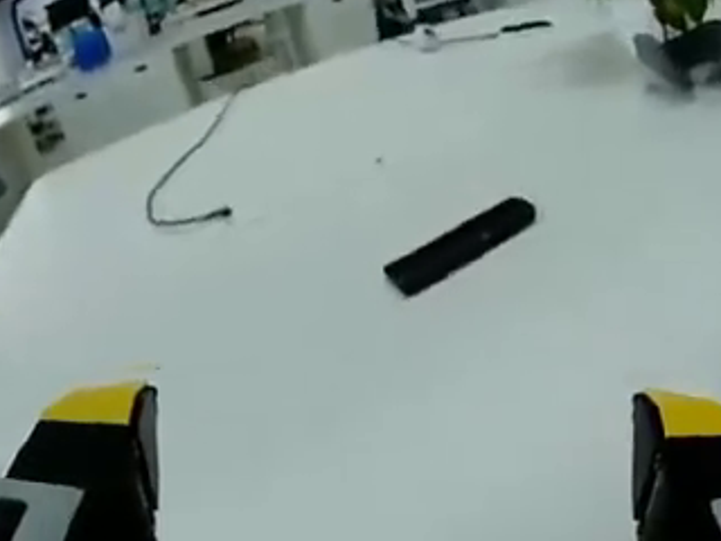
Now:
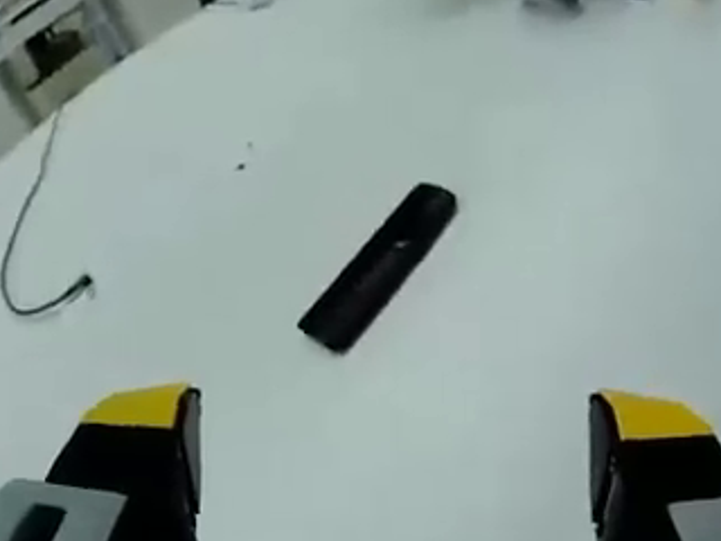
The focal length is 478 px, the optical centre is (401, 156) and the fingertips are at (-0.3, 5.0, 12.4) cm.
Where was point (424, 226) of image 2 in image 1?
[505, 226]
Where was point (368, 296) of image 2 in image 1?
[444, 261]
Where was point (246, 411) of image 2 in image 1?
[318, 323]
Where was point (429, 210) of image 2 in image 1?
[512, 216]
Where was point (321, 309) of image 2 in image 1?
[405, 261]
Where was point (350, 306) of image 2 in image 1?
[427, 265]
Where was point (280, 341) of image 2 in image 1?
[362, 282]
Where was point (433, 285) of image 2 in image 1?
[502, 267]
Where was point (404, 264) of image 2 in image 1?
[481, 247]
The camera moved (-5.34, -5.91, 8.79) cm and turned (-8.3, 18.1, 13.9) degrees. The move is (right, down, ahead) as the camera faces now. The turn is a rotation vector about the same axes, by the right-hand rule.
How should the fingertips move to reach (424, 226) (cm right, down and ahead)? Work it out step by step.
In image 1: (505, 226)
Lens distortion: small
Corrected for the turn = (505, 226) rotated by (8.3, -18.1, -13.9) degrees = (358, 148)
Disparity in y = 148 − 226 = -78 px
Pixels from centre = 148 − 156 = -8 px
Depth = (focal length × move down − pixels from centre × move ahead) ÷ disparity = (478 × (-5.91) − (-8) × 8.79) ÷ (-78) = (-2824.98 − (-70.32)) ÷ (-78) = -2754.66 ÷ (-78) = 35.3 cm
Right of the camera = (x − centre x) × depth ÷ focal length = (424 − 401) × 35.3 ÷ 478 = 1.7 cm
Down from the camera = (y − centre y) × depth ÷ focal length = (226 − 156) × 35.3 ÷ 478 = 5.2 cm
Offset = (right, down, depth) − fingertips = (1.7, 5.2, 35.3) − (-0.3, 5.0, 12.4) = (2.0, 0.2, 22.9) cm
Would the fingertips close on that exact spot? no
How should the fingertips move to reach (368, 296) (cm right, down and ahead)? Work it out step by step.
In image 1: (444, 261)
Lens distortion: small
Corrected for the turn = (444, 261) rotated by (8.3, -18.1, -13.9) degrees = (309, 196)
Disparity in y = 196 − 296 = -100 px
Pixels from centre = 196 − 156 = 40 px
Depth = (focal length × move down − pixels from centre × move ahead) ÷ disparity = (478 × (-5.91) − 40 × 8.79) ÷ (-100) = (-2824.98 − 351.6) ÷ (-100) = -3176.58 ÷ (-100) = 31.8 cm
Right of the camera ≈ -2.3 cm
Down from the camera ≈ 9.6 cm
Offset = (right, down, depth) − fingertips = (-2.3, 9.6, 31.8) − (-0.3, 5.0, 12.4) = (-2.0, 4.6, 19.4) cm
Would the fingertips close on that exact spot? no
